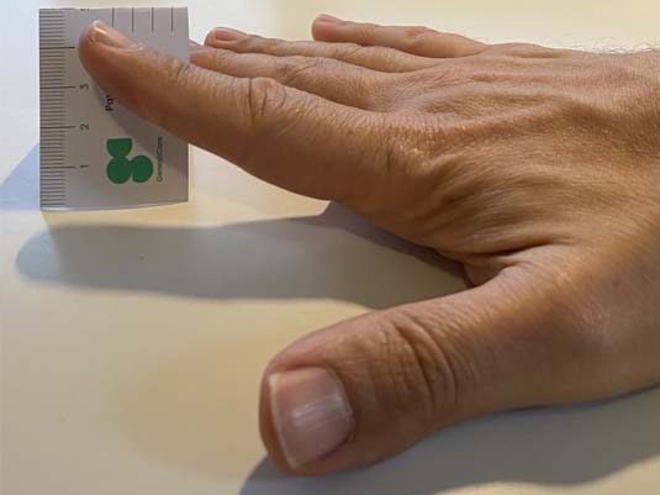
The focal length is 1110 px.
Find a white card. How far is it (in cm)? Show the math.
Pixel: (100, 121)
Edges: (100, 10), (110, 207)
Apparent span = sqrt((110 - 100)^2 + (207 - 10)^2) = 197 px
True span ≈ 5.0 cm
Distance from the camera = focal length * true span / apparent span = 1110 * 5.0 / 197 = 28.2 cm
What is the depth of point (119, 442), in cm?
24.0
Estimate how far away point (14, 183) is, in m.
0.29
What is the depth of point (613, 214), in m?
0.25
